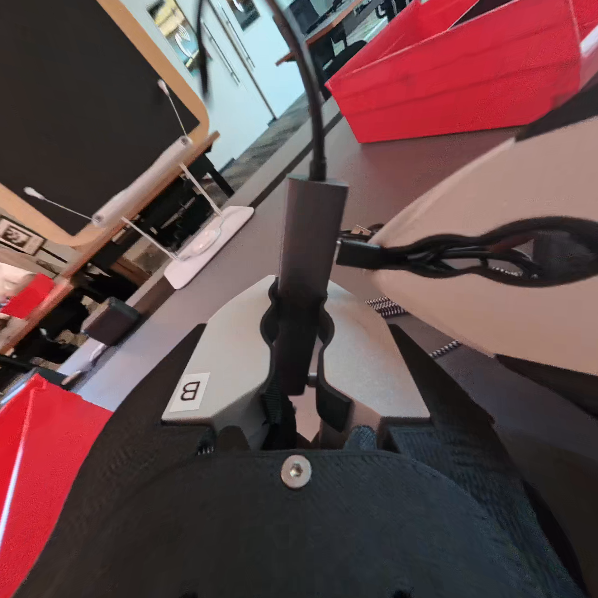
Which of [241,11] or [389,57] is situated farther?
[241,11]

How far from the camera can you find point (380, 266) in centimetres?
10.1

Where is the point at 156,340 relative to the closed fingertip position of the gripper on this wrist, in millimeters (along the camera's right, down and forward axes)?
(-229, 72, 250)

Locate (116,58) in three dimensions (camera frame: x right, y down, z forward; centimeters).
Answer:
(-27.8, -36.7, 38.2)

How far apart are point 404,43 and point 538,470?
0.578 metres

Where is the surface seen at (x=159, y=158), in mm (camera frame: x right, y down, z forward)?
(-233, -234, 419)

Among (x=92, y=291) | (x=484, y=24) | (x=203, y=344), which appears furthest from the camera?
(x=92, y=291)

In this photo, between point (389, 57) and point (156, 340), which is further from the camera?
point (156, 340)

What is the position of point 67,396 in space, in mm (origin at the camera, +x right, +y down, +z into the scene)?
(-259, 109, 280)

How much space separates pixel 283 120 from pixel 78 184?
4.797 metres

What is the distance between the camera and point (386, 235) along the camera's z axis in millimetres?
98

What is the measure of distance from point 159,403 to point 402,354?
3.01 inches

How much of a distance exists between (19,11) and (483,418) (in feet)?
2.139

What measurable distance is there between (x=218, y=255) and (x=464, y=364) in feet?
1.411

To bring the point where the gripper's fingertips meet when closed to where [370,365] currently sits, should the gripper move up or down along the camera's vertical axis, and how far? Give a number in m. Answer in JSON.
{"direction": "down", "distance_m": 0.026}

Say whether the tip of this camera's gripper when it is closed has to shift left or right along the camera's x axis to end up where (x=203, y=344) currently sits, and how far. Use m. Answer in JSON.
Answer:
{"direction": "left", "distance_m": 0.033}

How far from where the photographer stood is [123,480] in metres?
0.051

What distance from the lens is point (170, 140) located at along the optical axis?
1.397ft

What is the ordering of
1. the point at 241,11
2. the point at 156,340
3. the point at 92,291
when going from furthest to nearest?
the point at 241,11
the point at 92,291
the point at 156,340

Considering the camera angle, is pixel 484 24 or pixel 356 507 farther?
pixel 484 24

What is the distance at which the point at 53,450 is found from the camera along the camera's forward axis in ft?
0.667

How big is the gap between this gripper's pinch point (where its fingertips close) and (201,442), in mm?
108

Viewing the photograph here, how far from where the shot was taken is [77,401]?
0.935 ft

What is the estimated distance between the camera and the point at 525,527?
0.147ft

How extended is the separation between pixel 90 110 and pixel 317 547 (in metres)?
0.569

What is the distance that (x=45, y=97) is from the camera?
0.359m

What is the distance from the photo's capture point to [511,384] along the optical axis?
5.57 inches
